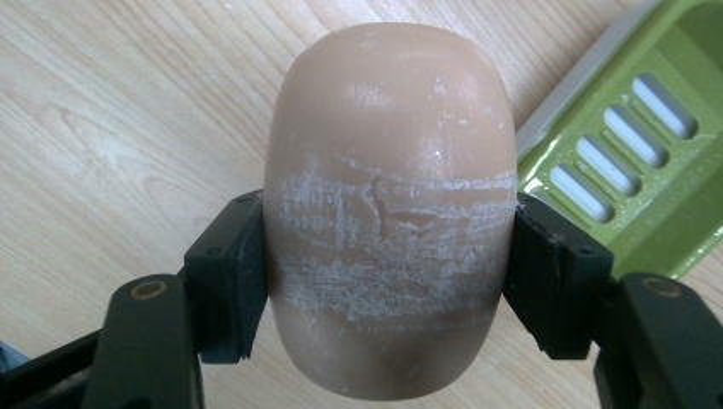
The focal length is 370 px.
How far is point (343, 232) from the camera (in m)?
0.072
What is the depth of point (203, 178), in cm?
17.9
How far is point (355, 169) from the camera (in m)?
0.069
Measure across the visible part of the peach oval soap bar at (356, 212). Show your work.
Actual size ≈ 5.3 cm
Opposite edges: (265, 212), (512, 212)
Apparent size = 512 - 265 = 247 px
